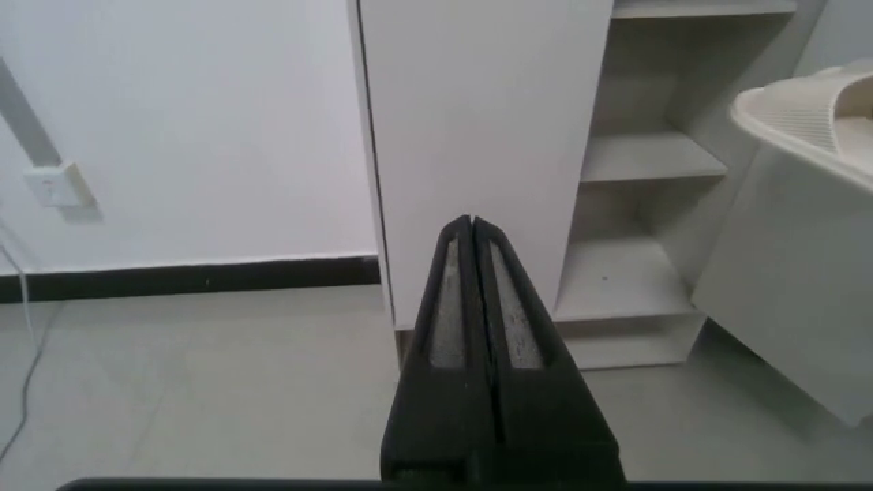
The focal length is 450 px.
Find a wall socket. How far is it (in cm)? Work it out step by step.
Position in the image: (56, 183)
Opposite edges: (33, 191), (84, 182)
Apparent size = √((84 − 33)² + (191 − 182)²) = 52 px
Physical size ≈ 7.7 cm
Depth = focal length × physical size ÷ apparent size = 450 × 7.7 ÷ 52 = 66.6 cm
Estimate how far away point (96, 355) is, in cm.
73.9
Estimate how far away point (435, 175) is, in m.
0.47
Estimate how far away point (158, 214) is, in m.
0.75
